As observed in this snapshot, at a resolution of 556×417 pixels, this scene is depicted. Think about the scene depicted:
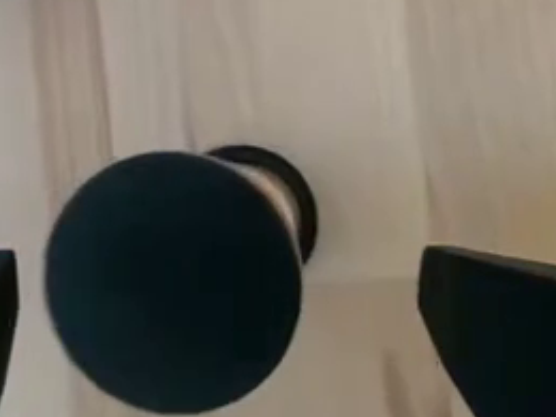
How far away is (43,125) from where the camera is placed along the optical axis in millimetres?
219

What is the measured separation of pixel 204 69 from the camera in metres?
0.214

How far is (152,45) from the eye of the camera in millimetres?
214

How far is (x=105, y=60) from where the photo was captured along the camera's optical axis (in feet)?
0.707

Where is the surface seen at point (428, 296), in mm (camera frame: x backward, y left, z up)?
(-112, -22, -13)

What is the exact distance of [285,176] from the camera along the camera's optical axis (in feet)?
0.695

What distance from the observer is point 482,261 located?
9.7 centimetres

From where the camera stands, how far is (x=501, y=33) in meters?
0.207

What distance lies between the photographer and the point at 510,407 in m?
0.094

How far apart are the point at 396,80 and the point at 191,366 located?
0.129 metres

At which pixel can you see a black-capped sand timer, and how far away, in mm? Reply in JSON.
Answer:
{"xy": [176, 276], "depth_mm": 107}

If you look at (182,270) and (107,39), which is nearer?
(182,270)

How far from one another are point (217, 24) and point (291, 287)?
12.6 cm

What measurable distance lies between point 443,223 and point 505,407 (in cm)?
12.2

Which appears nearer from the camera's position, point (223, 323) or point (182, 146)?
point (223, 323)

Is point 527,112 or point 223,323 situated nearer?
point 223,323

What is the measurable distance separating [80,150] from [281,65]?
7.0 cm

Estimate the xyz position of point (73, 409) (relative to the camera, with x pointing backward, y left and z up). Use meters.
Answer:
(-0.226, 0.068, -0.066)
